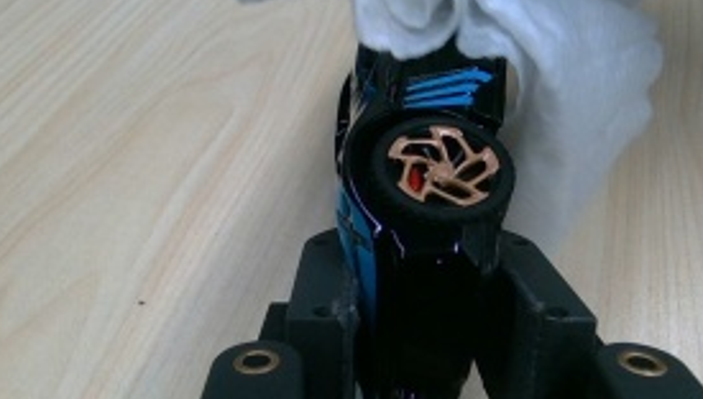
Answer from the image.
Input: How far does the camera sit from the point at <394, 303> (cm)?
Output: 7.6
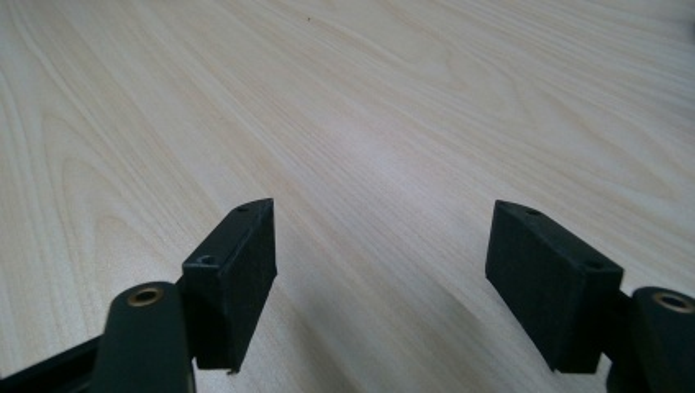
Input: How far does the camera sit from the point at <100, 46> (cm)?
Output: 21.3
